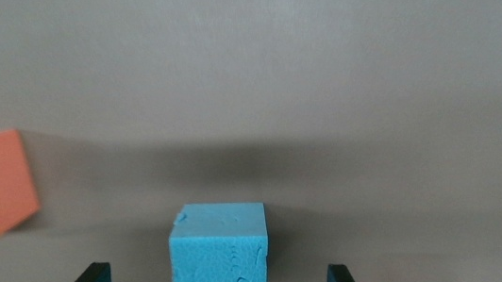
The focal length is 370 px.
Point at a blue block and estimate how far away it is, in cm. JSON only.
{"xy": [218, 240], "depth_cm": 21.5}
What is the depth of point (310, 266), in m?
0.283
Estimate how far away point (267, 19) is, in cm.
25.4
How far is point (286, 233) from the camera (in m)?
0.279
